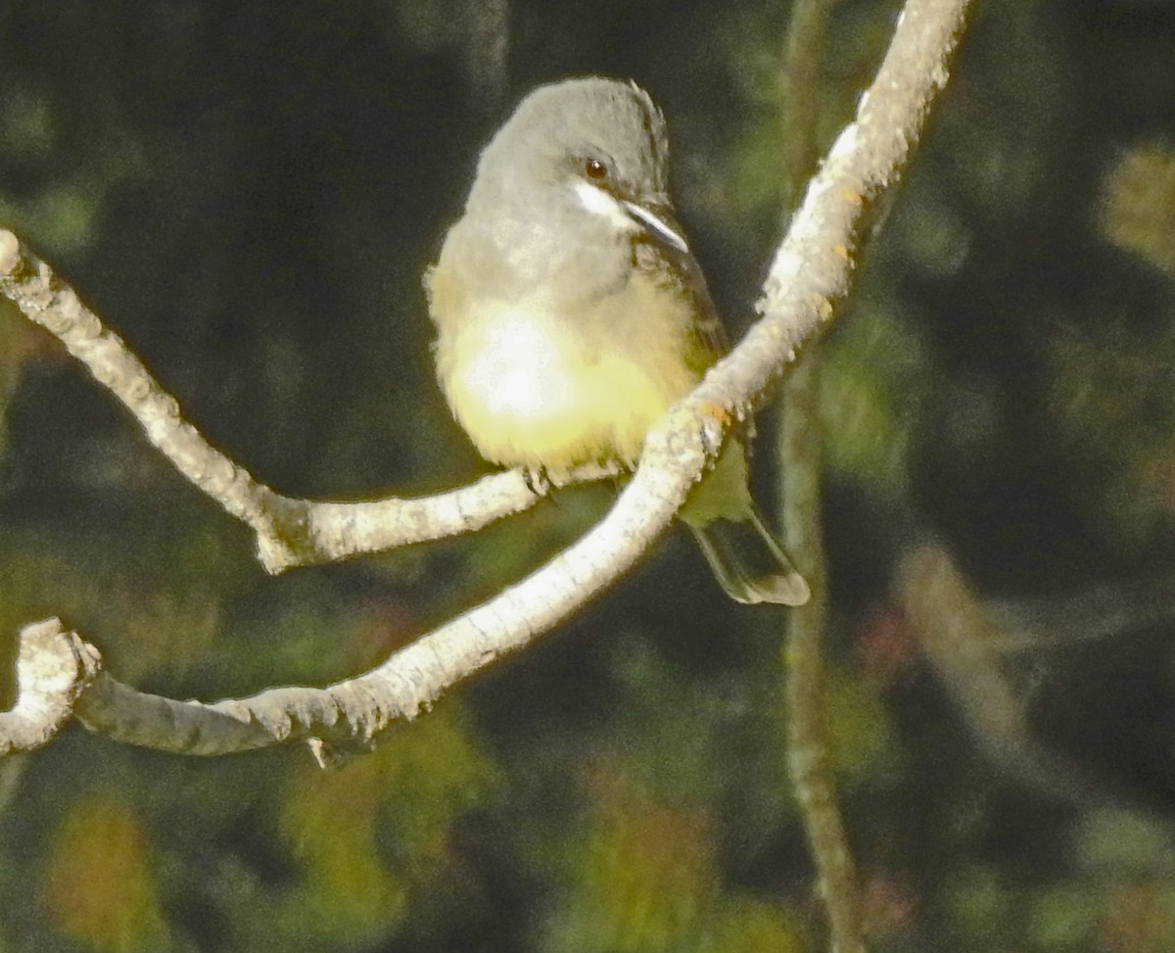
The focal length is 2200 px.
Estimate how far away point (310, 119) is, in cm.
69.5
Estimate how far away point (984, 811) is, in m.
0.792
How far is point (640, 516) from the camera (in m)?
0.554
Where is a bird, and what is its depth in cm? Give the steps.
Location: (588, 311)
Opposite edges: (513, 114), (734, 598)
Size in pixels = √((734 − 513)² + (598 − 114)²) = 532 px
Real size ≈ 15.5 cm
Depth = focal length × real size / size in pixels = 2200 × 15.5 / 532 = 64.1 cm
